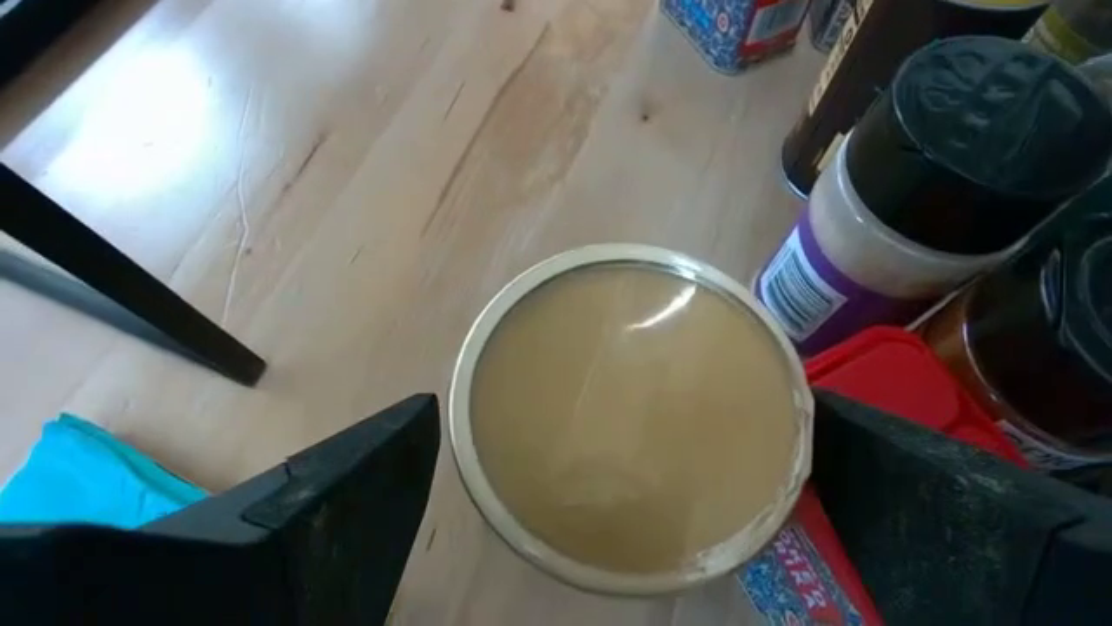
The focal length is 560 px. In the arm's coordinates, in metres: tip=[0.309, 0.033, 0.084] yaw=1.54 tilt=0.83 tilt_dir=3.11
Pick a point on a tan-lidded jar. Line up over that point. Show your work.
Tan-lidded jar: at (631, 402)
Going straight down, the gripper lands at: (612, 416)
Gap right in the picture ≈ 0.002 m
Gap up in the picture ≈ -0.002 m
Picture right, in the arm's axes = (cos(yaw), sin(yaw)) = (cos(1.54), sin(1.54)) = (0.031, 1.000)
Picture up, in the arm's axes = (-sin(yaw), cos(yaw)) = (-1.000, 0.031)
Move = gap right * picture right + gap up * picture up = 0.002 * (0.031, 1.000) + (-0.002) * (-1.000, 0.031) = (0.002, 0.002) m
Target = tip + move = (0.309, 0.033) + (0.002, 0.002) = (0.311, 0.035) m
Length of the move = sqrt(0.002^2 + 0.002^2) = 0.003 m
Lined up before moving (within 0.02 m)? 0.003 < 0.02, so yes
